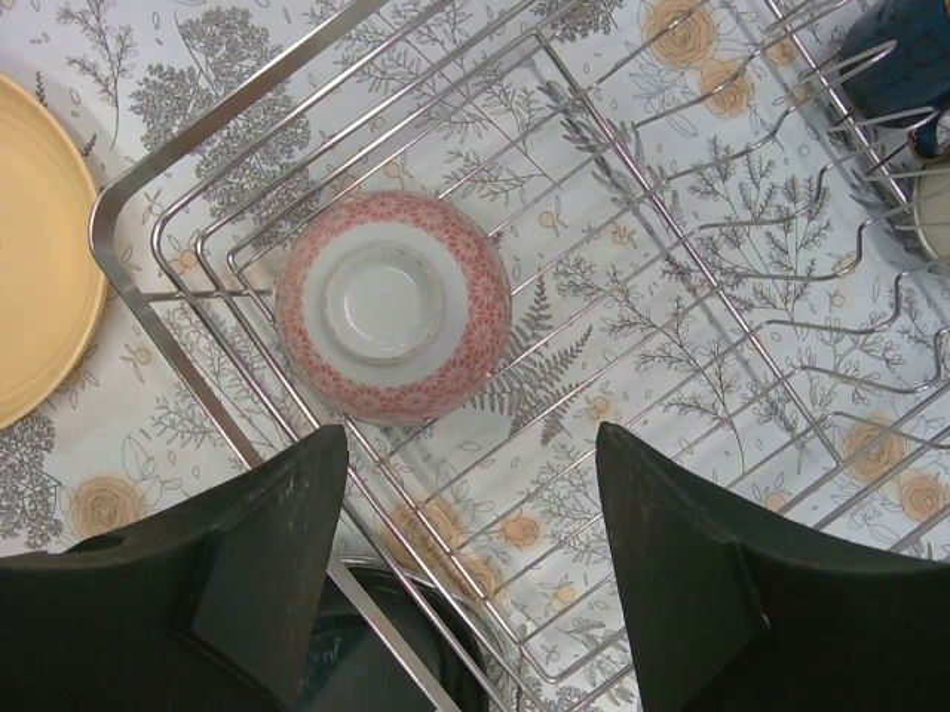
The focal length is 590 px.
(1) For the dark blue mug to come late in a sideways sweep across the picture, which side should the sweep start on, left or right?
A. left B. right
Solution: A.
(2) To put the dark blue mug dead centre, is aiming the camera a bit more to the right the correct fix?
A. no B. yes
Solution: B.
